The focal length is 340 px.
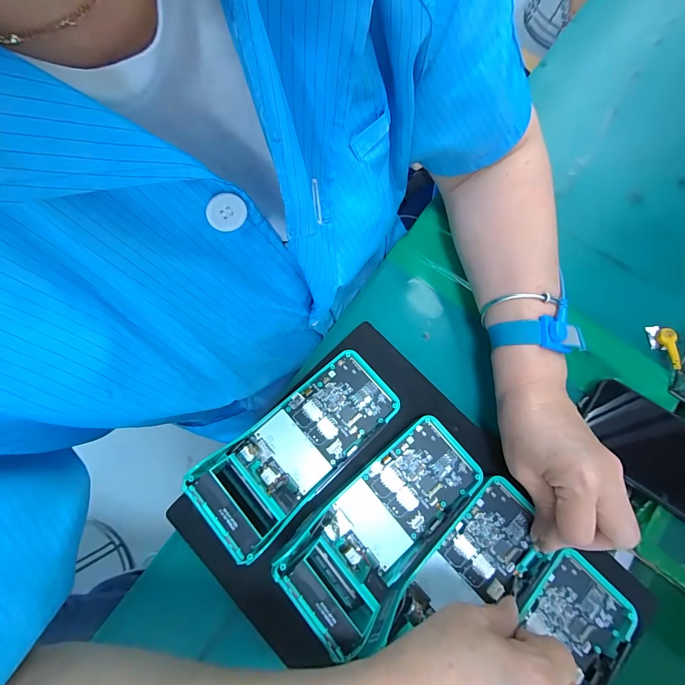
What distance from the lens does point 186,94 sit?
0.156m

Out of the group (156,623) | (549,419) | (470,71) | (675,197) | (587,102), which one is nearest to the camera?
(470,71)

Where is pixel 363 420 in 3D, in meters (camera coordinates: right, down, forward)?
(0.019, 0.070, 0.305)

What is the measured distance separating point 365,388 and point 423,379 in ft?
0.199

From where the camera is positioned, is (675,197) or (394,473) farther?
(675,197)

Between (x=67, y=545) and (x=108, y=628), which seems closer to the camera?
(x=67, y=545)

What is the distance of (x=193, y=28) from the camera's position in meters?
0.140

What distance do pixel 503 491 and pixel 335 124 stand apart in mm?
301

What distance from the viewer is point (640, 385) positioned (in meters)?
0.323

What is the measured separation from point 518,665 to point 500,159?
0.345 meters

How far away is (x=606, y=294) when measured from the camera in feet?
1.186

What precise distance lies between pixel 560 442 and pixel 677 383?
0.186 metres

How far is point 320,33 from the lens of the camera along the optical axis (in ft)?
0.466

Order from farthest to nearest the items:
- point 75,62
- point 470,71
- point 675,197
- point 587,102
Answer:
point 587,102 → point 675,197 → point 470,71 → point 75,62

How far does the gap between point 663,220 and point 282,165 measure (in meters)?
0.441

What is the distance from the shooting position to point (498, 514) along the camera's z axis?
0.946 feet

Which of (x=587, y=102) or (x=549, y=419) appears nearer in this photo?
(x=549, y=419)

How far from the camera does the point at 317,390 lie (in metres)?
0.308

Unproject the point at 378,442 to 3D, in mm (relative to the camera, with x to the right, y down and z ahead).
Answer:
(32, 89, 302)

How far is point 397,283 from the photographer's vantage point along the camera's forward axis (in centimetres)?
36.2

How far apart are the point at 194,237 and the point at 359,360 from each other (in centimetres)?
17.9

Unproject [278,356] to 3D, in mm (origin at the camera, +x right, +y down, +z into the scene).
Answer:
(-53, 11, 282)

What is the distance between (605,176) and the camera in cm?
39.9
